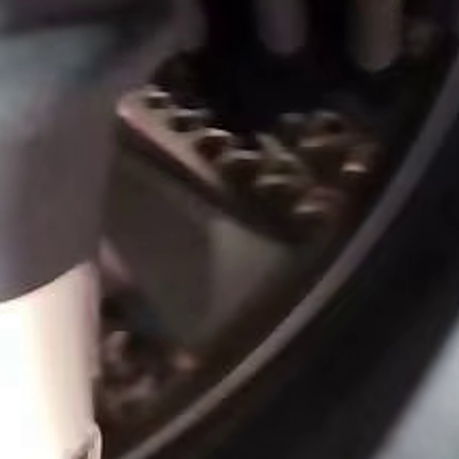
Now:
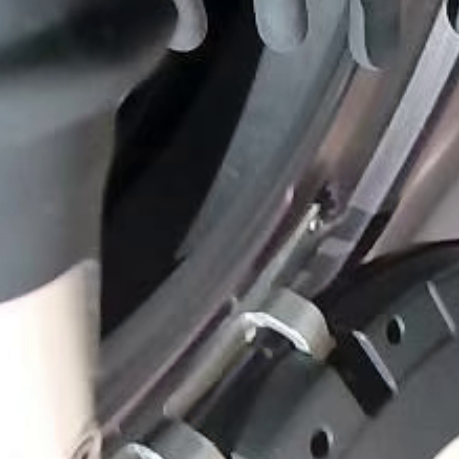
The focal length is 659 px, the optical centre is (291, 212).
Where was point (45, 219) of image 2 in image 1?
on the gripper
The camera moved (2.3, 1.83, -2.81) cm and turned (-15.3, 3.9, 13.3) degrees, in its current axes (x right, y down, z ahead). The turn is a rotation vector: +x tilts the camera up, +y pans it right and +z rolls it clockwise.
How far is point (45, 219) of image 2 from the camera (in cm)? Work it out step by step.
Same point in image 1: it moves with the camera, so can't triangulate
Depth ≈ 6.4 cm
